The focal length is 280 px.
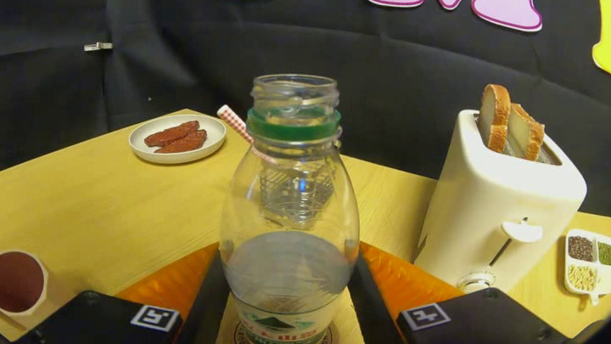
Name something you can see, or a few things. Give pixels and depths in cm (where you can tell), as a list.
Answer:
- filled cup (14, 282)
- clear plastic bottle (288, 217)
- toaster (496, 208): 16.6 cm

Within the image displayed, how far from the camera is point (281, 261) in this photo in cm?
9.7

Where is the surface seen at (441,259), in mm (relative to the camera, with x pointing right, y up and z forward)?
(118, -91, 213)

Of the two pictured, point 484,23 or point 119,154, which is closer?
point 484,23

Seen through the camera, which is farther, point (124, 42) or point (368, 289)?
point (124, 42)

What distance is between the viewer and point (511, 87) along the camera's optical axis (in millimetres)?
382

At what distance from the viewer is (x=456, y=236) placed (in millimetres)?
197

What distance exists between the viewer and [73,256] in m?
0.238

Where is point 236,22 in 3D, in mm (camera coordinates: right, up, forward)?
(-164, 403, 556)

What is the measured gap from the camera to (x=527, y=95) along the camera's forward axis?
1.223 ft

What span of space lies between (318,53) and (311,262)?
20.51 inches

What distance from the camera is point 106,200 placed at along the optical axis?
35.5cm

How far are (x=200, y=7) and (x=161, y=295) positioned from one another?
76.9 centimetres

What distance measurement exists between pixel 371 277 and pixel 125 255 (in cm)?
28.7

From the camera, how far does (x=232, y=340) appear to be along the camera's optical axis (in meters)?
0.178

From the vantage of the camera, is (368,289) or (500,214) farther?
(500,214)

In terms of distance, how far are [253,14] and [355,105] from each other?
33.6 cm

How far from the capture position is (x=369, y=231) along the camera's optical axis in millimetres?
312
